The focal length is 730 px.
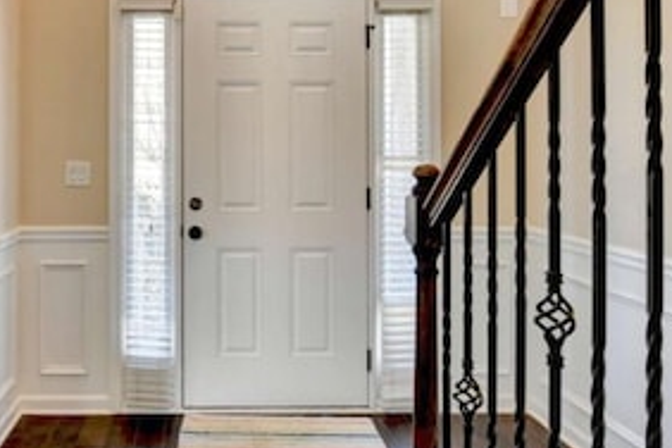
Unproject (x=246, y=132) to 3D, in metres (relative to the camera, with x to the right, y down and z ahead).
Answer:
(-0.45, -0.45, 3.55)

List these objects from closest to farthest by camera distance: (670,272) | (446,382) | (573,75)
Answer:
1. (446,382)
2. (670,272)
3. (573,75)

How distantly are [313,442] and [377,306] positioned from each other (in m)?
0.72

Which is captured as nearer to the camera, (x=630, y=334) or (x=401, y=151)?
(x=630, y=334)

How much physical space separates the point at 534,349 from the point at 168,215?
6.11 feet

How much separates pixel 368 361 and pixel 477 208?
919 mm

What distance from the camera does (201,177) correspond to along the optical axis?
3.52 metres

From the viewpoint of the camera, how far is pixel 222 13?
11.4 ft

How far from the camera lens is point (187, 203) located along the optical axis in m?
3.52

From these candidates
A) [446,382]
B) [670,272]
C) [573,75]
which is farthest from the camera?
[573,75]

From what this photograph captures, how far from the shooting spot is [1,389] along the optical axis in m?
3.16

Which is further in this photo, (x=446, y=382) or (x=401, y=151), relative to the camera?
(x=401, y=151)

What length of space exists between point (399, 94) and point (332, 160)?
46 cm

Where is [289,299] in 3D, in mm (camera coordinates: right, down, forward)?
(-243, 359, 3655)

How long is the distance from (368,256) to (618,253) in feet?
3.67

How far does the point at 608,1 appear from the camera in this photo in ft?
9.99

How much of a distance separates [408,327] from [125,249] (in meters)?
1.43

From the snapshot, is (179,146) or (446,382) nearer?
(446,382)

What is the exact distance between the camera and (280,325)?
366 cm

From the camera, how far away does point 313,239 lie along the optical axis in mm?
3646

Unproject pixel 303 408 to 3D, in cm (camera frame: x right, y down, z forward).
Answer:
(-18, 89, 369)

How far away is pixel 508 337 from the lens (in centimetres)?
378

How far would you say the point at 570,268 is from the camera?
133 inches
